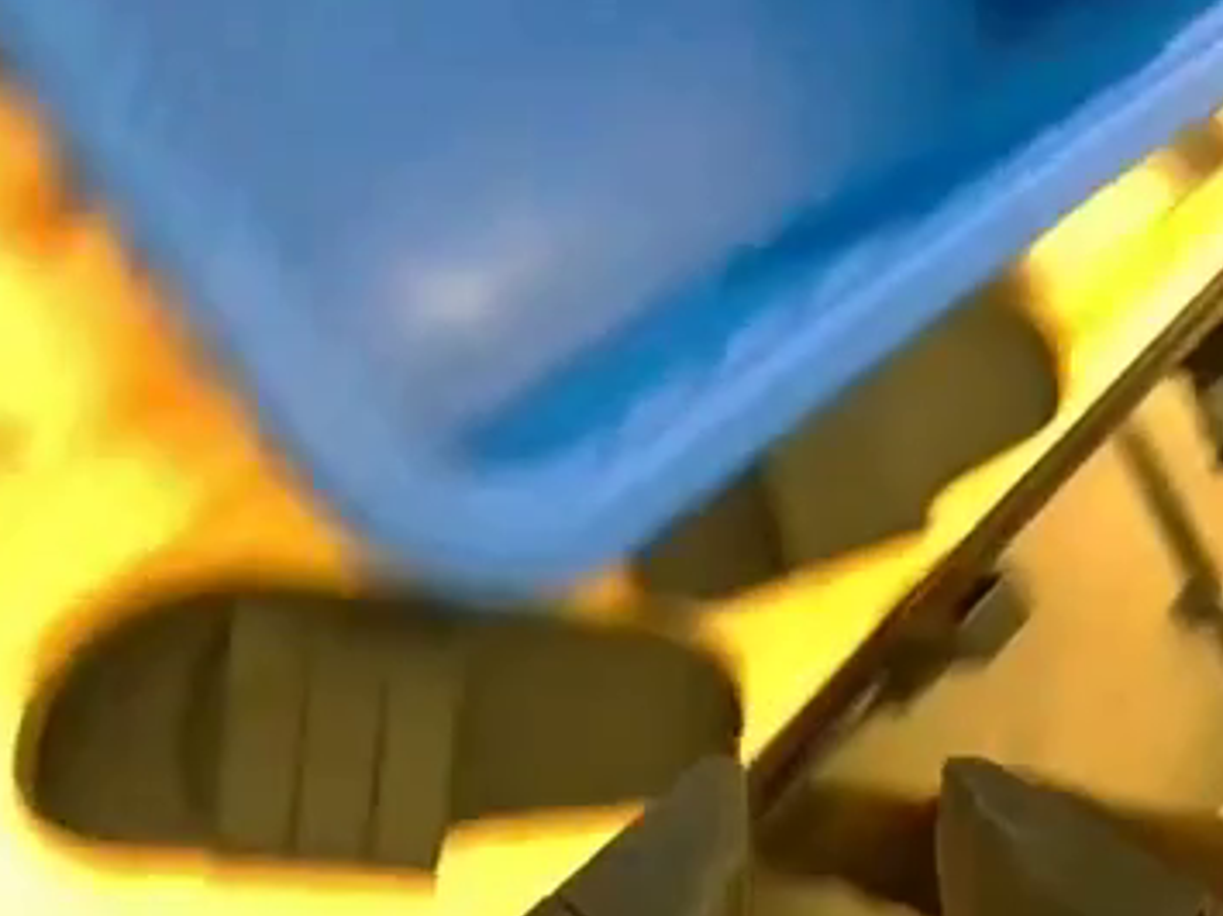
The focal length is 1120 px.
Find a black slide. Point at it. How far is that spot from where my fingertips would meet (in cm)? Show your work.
Where the fingertips would meet: pixel (866, 817), depth ≈ 11.0 cm
Black slide: pixel (266, 721), depth ≈ 35.1 cm
Ahead = object depth - fingertip depth = 35.1 - 11.0 = 24.1 cm
Right of the fingertips ≈ -16.7 cm
Down from the fingertips ≈ 1.2 cm
Total distance = √(ahead² + right² + down²) = √(24.1² + (-16.7)² + 1.2²) = 29.3 cm
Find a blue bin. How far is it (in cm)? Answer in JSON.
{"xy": [542, 229], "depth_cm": 42.7}
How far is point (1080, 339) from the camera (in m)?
0.576
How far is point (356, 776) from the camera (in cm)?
35.9
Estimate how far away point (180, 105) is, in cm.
36.4
